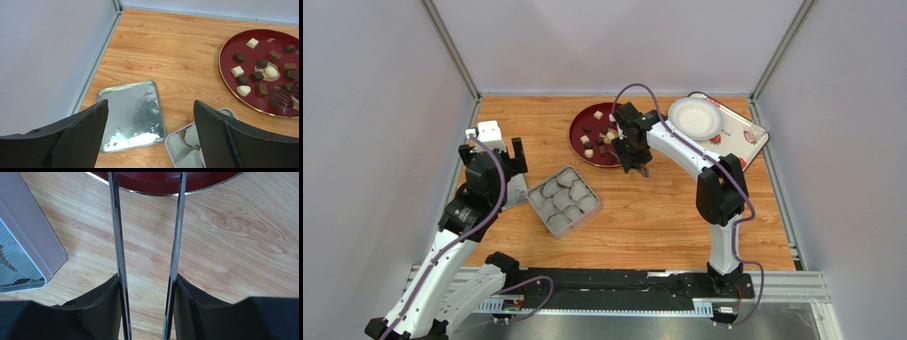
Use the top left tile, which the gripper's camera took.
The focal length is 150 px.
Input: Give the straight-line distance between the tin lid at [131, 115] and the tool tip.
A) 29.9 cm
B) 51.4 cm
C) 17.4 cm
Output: A
